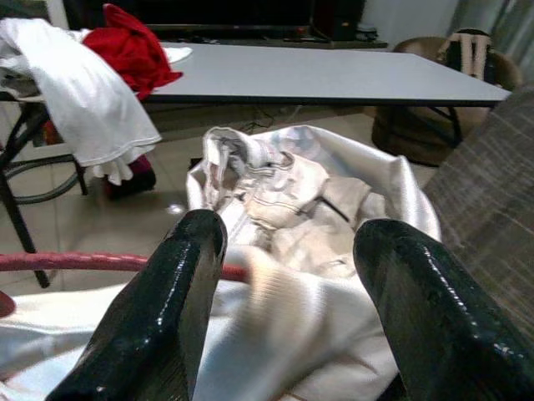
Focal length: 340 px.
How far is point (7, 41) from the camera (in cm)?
79.3
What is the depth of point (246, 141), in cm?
56.4
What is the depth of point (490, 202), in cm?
52.1
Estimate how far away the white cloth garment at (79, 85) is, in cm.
79.9
